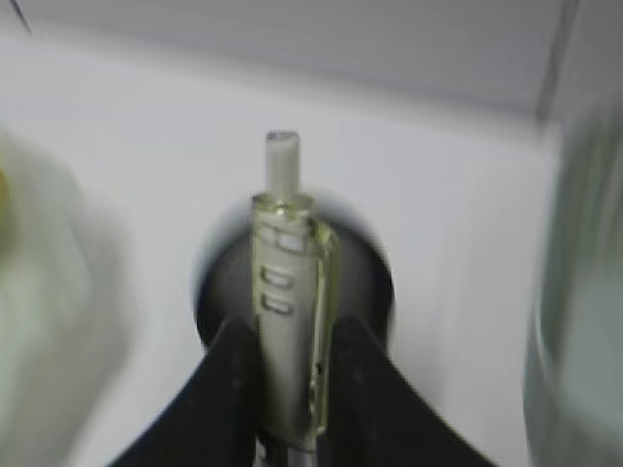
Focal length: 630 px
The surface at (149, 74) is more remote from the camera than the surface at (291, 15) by 4 inches.
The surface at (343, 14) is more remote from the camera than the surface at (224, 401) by 13 inches.
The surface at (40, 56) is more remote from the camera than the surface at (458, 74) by 5 inches.
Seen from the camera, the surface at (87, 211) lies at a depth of 18 inches.
